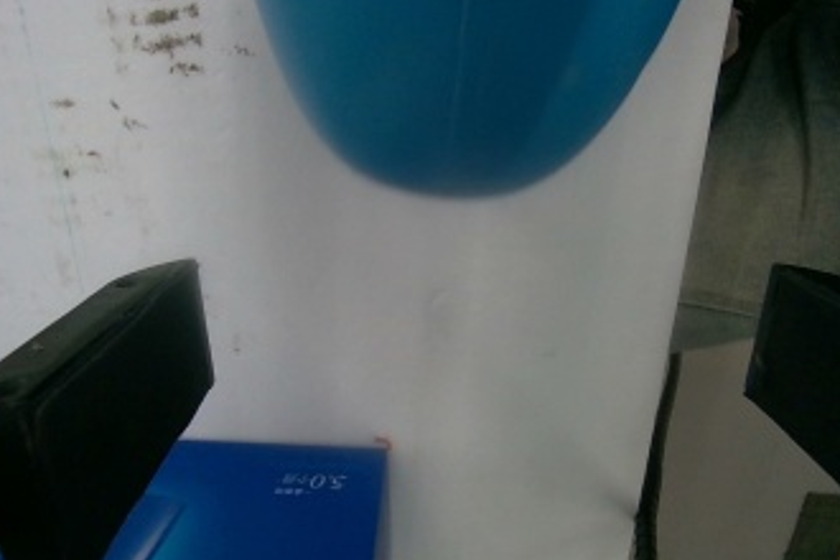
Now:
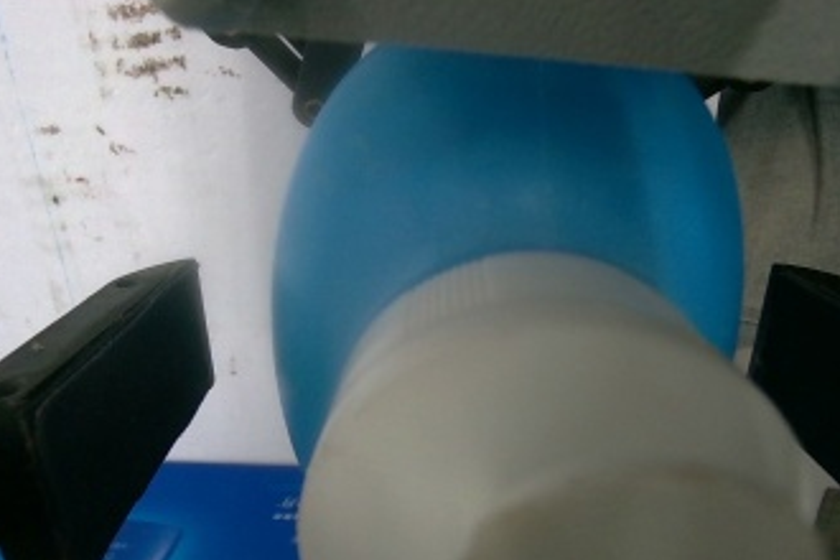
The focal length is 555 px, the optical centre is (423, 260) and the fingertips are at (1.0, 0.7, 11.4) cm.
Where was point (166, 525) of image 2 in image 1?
[168, 498]
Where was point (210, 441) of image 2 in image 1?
[212, 419]
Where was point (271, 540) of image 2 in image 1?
[274, 514]
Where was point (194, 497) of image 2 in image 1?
[197, 473]
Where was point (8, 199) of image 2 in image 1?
[19, 171]
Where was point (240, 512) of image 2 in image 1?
[243, 488]
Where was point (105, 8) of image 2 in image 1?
out of view
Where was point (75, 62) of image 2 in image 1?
[92, 37]
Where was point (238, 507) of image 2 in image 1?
[240, 483]
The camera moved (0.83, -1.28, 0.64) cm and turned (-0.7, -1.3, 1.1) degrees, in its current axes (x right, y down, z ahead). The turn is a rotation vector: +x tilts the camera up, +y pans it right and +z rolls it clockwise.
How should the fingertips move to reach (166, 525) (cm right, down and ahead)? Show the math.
Match in image 1: (168, 498)
Lens distortion: small
Without the rotation = (168, 498) rotated by (0.7, 1.3, -1.1) degrees = (189, 492)
Shift in y = 492 - 525 = -33 px
Pixels from centre = 492 - 260 = 232 px
Depth = (focal length × move down - pixels from centre × move ahead) / shift = (555 × (-1.28) - 232 × 0.64) / (-33) = (-710.4 - 148.48) / (-33) = -858.88 / (-33) = 26.0 cm
Right of the camera ≈ -12.2 cm
Down from the camera ≈ 12.6 cm
Offset = (right, down, depth) - fingertips = (-12.2, 12.6, 26.0) - (1.0, 0.7, 11.4) = (-13.2, 11.9, 14.6) cm
If I closed now, would that point be between the fingertips? no
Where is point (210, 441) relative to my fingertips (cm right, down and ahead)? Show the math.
Match in image 1: (212, 419)
Lens distortion: small
Without the rotation = (212, 419) rotated by (0.7, 1.3, -1.1) degrees = (230, 414)
Shift in y = 414 - 441 = -27 px
Pixels from centre = 414 - 260 = 154 px
Depth = (focal length × move down - pixels from centre × move ahead) / shift = (555 × (-1.28) - 154 × 0.64) / (-27) = (-710.4 - 98.56) / (-27) = -808.96 / (-27) = 30.0 cm
Right of the camera = (x - centre x) × depth / focal length = (210 - 423) × 30.0 / 555 = -11.5 cm
Down from the camera = (y - centre y) × depth / focal length = (441 - 260) × 30.0 / 555 = 9.8 cm
Offset = (right, down, depth) - fingertips = (-11.5, 9.8, 30.0) - (1.0, 0.7, 11.4) = (-12.5, 9.1, 18.6) cm
If I closed now, would that point be between the fingertips? no
